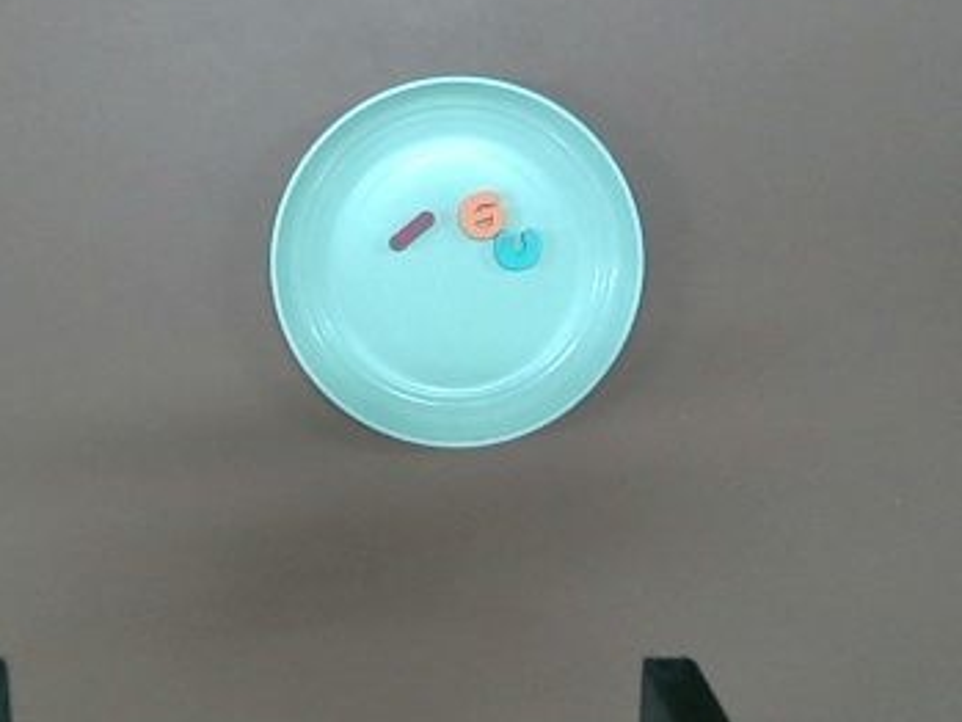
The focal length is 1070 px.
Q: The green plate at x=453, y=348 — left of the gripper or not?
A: no
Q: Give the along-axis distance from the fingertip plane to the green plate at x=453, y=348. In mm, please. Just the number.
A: 424
